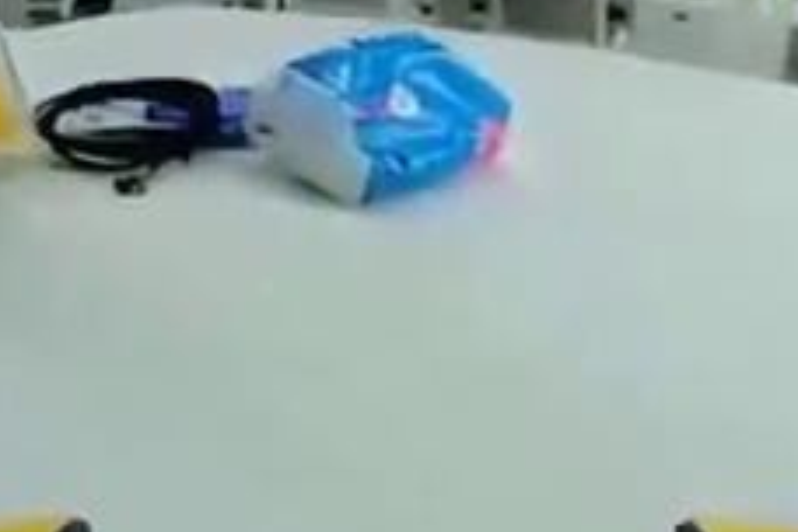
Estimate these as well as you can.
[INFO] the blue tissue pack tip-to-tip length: 0.152 meters
